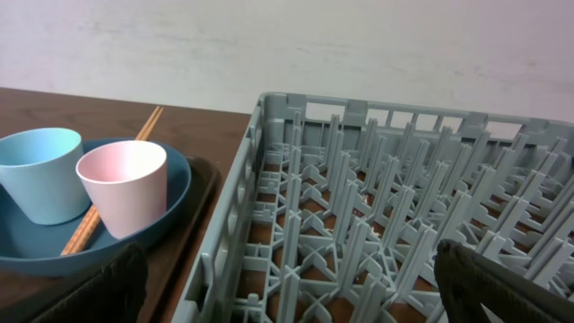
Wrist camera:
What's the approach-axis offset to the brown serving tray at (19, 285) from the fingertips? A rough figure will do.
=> 11 cm
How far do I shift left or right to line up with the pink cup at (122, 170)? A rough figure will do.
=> Left: 17 cm
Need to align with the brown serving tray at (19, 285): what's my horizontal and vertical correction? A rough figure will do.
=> Left: 23 cm, down: 13 cm
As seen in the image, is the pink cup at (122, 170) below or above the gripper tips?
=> Above
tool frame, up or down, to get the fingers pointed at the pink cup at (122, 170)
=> Down
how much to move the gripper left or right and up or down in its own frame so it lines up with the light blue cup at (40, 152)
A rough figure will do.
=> Left: 26 cm, down: 5 cm
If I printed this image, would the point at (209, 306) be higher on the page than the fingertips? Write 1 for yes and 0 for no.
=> 0
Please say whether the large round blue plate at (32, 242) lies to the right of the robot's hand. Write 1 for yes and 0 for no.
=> 0
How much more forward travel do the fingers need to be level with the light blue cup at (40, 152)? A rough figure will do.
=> 21 cm
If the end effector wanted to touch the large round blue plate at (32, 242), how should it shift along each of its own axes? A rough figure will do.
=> Left: 25 cm, down: 12 cm, forward: 15 cm
